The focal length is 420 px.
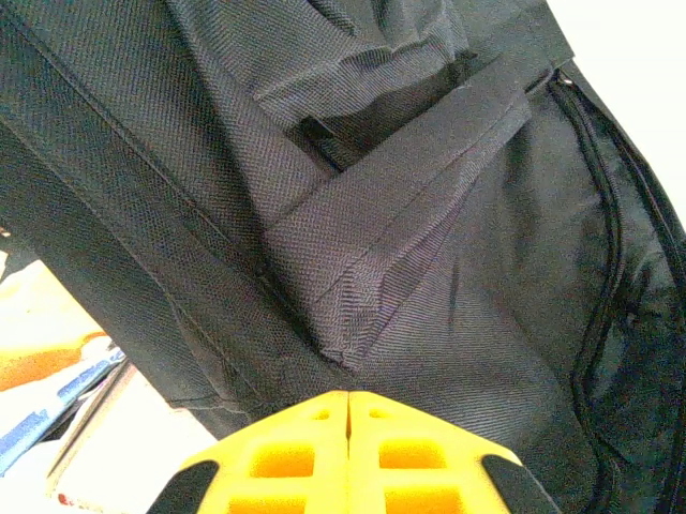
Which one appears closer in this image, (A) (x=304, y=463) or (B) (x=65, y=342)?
(A) (x=304, y=463)

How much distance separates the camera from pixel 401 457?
0.240ft

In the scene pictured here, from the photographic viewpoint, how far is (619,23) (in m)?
0.462

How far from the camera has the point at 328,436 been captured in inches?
2.80

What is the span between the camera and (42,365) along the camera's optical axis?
0.708ft

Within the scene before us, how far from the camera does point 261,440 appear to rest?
0.233 ft

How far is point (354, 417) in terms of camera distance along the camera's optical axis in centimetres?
7.8

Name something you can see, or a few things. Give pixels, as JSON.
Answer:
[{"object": "backpack", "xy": [461, 311]}]

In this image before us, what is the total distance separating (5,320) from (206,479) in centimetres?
21.5

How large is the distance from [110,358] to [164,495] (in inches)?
7.81

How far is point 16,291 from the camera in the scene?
215 millimetres

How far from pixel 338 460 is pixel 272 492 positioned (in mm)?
11

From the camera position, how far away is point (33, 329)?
0.709 ft

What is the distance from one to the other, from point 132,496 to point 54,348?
8.8cm

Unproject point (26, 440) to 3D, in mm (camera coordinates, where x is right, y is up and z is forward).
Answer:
(-156, -91, 205)

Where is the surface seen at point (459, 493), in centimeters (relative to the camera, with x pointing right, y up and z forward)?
(1.6, -3.3, 5.8)

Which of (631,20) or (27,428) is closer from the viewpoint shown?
(27,428)

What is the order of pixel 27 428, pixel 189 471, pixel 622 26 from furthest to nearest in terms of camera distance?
pixel 622 26 → pixel 27 428 → pixel 189 471
